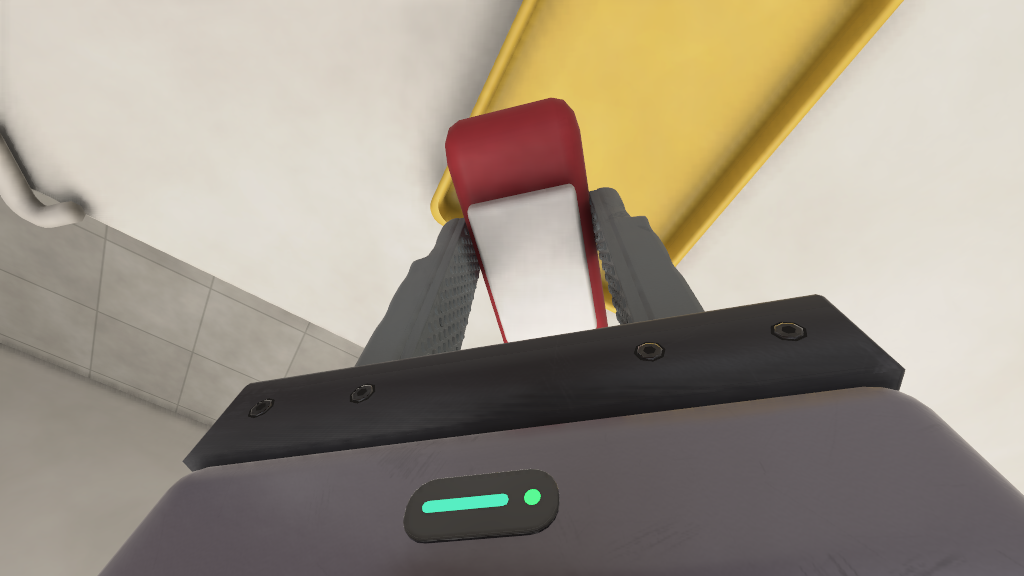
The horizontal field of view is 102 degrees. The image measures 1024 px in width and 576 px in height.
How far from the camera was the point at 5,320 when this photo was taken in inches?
58.34

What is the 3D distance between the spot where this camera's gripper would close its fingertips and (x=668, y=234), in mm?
258

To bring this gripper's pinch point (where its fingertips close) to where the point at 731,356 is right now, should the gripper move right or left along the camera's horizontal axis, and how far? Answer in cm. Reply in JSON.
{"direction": "right", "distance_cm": 2.4}

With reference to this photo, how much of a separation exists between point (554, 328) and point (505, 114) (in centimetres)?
8.8

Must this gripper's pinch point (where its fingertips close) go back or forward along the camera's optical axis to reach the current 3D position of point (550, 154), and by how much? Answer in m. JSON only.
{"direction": "back", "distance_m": 0.035}

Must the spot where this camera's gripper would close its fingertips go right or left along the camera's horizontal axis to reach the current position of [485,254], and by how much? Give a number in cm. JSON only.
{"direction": "left", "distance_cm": 1.9}

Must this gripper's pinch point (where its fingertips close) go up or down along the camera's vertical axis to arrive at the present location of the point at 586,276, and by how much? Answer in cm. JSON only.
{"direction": "down", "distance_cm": 2.1}

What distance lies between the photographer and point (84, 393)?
1563 mm

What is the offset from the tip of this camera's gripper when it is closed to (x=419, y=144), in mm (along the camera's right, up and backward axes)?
(-92, 104, -195)

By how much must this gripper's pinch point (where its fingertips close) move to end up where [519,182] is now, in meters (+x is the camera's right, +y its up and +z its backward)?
(-0.006, 0.013, 0.029)

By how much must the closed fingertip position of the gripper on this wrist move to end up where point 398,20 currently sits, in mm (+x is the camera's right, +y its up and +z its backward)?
(-99, 186, -148)

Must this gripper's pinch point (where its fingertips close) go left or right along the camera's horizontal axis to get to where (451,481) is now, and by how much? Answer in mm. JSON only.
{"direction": "left", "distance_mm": 17}

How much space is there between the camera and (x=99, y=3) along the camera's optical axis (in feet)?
1.102

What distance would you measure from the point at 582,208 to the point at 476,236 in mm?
42

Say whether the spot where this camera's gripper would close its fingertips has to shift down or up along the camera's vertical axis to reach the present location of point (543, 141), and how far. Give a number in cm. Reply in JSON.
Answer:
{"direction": "up", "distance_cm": 2.6}

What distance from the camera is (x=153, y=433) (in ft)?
5.208

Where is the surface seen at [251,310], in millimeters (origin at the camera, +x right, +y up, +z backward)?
(-872, -75, -1405)

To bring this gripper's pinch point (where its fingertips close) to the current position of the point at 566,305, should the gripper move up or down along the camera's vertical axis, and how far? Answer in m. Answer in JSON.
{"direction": "down", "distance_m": 0.033}

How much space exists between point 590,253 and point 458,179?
0.061 metres

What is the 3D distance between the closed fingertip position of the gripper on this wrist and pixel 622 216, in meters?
0.051
